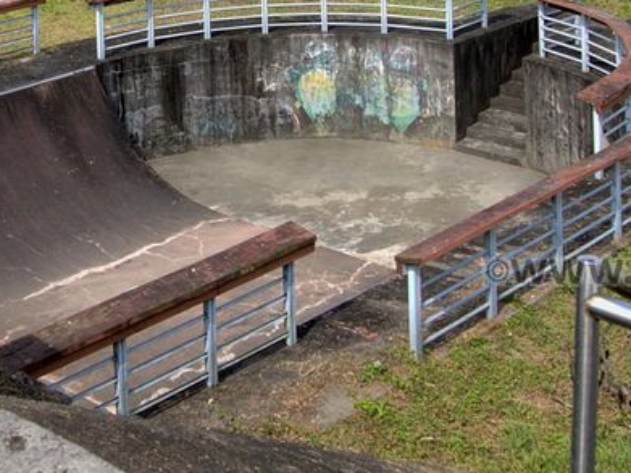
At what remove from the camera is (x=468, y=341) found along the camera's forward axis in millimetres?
7667

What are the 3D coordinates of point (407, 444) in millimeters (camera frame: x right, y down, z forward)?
(409, 938, 6615)

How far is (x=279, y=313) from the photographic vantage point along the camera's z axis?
29.1 ft

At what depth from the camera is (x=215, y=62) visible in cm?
1416

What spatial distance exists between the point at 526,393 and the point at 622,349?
527mm

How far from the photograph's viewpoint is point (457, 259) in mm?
9503

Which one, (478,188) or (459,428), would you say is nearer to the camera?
(459,428)

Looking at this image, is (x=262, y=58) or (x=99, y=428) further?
(x=262, y=58)

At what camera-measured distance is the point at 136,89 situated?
44.7ft

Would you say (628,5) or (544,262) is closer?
(544,262)

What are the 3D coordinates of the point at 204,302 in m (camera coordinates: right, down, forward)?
(-0.57, 0.34, 7.29)

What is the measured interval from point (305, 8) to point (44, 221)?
6052mm

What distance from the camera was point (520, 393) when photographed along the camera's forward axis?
7079 millimetres

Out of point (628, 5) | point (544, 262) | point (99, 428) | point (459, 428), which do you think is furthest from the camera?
point (628, 5)

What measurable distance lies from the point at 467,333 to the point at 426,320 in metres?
0.30

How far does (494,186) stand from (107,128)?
354 cm

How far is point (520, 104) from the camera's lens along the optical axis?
567 inches

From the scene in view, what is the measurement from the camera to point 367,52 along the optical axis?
14.4 m

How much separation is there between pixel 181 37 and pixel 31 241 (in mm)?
4036

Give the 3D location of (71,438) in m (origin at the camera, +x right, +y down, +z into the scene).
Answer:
(-0.75, 0.62, 4.36)

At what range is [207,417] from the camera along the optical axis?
696 centimetres

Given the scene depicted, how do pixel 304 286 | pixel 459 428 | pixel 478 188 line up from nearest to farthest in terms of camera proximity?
1. pixel 459 428
2. pixel 304 286
3. pixel 478 188

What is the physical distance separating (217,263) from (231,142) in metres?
7.21
